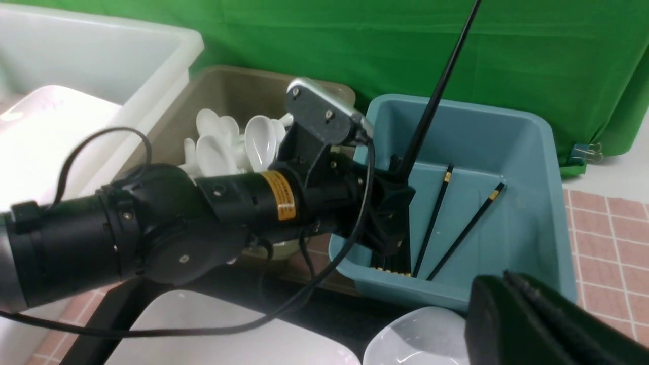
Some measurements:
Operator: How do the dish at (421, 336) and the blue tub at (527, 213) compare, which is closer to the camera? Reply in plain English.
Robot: Looking at the dish at (421, 336) and the blue tub at (527, 213), the camera sits closer to the dish.
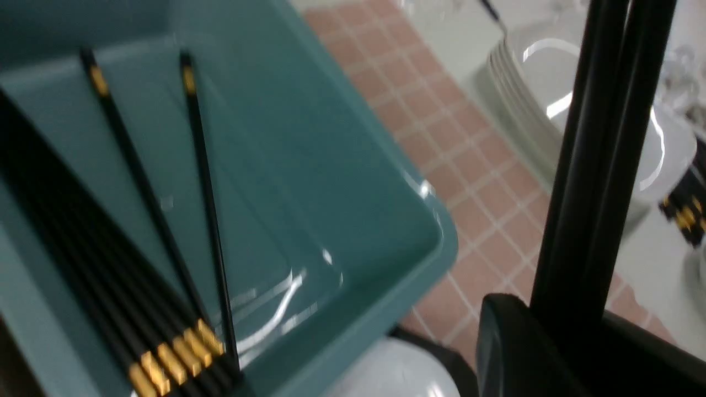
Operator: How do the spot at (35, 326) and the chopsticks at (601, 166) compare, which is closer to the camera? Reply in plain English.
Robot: Looking at the spot at (35, 326) and the chopsticks at (601, 166), the camera sits closer to the chopsticks at (601, 166).
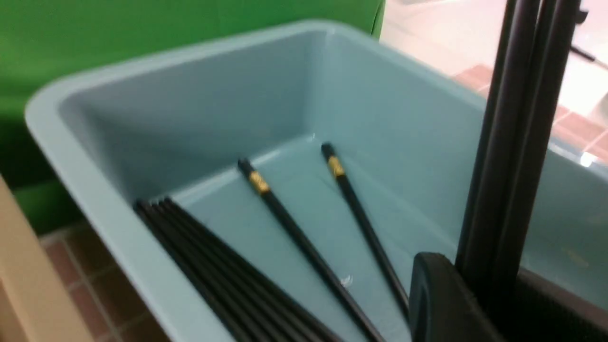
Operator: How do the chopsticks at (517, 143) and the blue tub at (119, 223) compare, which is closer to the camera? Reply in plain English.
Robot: Looking at the chopsticks at (517, 143) and the blue tub at (119, 223), the camera sits closer to the chopsticks.
